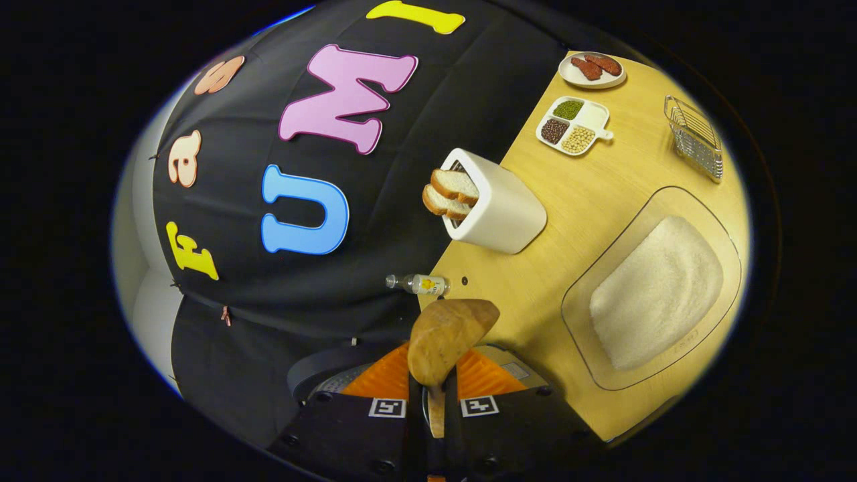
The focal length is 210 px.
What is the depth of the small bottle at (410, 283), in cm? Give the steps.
Actual span ≈ 20.0 cm
Endpoints: (385, 281), (449, 287)
Apparent span = sqrt((449 - 385)^2 + (287 - 281)^2) = 64 px
Distance = focal length * actual span / apparent span = 210 * 20.0 / 64 = 65.6 cm
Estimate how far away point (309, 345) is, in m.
0.818
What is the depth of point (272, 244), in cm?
64.3
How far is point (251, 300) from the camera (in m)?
0.725
